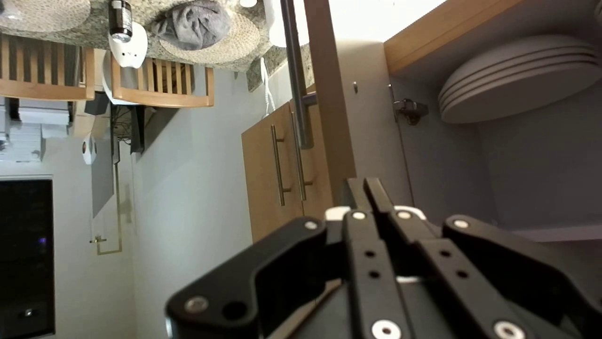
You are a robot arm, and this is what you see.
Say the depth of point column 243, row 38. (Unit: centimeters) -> 135.5 cm
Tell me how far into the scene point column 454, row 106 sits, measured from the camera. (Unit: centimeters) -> 57.8 cm
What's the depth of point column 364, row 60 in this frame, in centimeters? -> 59.6 cm
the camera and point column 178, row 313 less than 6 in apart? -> yes
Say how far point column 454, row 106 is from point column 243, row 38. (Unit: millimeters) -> 1005 mm
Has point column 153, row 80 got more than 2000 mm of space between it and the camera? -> no
